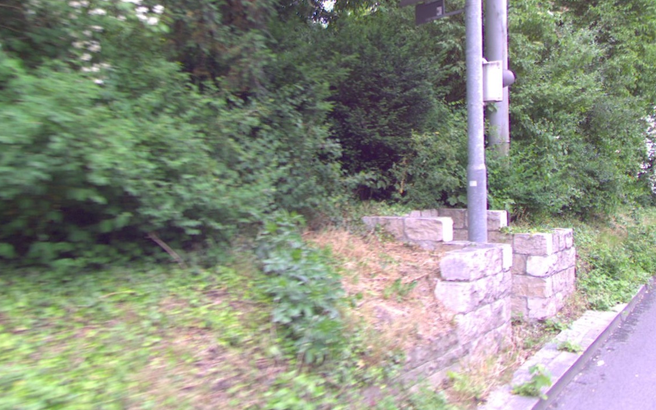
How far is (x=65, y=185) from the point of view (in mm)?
3083

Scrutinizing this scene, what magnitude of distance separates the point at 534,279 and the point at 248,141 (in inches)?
158

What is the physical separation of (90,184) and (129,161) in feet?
2.10

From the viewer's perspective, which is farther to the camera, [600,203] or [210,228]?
[600,203]

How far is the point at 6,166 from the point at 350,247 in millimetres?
3286

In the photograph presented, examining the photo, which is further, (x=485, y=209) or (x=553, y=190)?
(x=553, y=190)

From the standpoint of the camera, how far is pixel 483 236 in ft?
21.2

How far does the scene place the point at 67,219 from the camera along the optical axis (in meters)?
3.06

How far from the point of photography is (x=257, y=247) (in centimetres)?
396

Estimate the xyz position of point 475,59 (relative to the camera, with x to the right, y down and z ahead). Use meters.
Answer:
(1.53, -1.47, 6.31)

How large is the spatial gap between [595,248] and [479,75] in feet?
14.2

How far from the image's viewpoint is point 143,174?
3.25 m

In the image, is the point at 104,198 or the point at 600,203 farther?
the point at 600,203

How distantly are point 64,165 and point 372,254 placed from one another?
3.16 metres

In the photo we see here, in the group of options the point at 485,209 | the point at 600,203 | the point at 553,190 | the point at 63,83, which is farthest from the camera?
the point at 600,203

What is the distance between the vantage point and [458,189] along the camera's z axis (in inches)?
304

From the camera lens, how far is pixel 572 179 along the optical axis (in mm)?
11085

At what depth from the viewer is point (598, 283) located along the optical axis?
27.5 feet

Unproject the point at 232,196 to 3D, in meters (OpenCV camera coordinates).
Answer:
(-0.68, -0.06, 3.97)

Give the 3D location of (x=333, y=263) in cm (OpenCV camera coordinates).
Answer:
(3, 46, 483)

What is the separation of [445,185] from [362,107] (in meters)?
1.44

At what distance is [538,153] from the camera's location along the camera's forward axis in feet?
29.4

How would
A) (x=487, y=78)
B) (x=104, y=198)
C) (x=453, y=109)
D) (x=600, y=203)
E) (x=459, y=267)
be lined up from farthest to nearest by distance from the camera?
(x=600, y=203)
(x=453, y=109)
(x=487, y=78)
(x=459, y=267)
(x=104, y=198)
